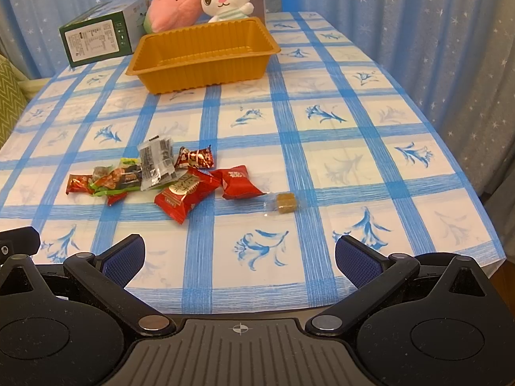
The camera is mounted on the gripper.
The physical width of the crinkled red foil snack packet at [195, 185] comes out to 3.4 cm.
